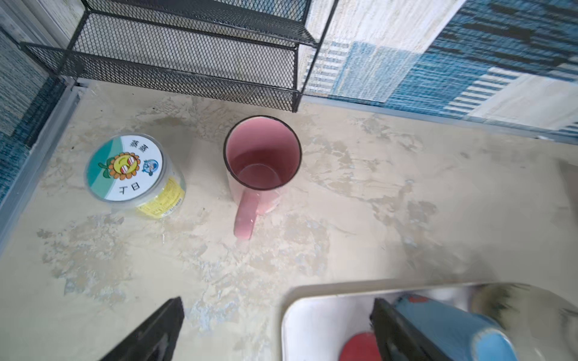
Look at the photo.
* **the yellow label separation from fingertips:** 22.2 cm
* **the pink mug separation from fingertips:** 21.1 cm
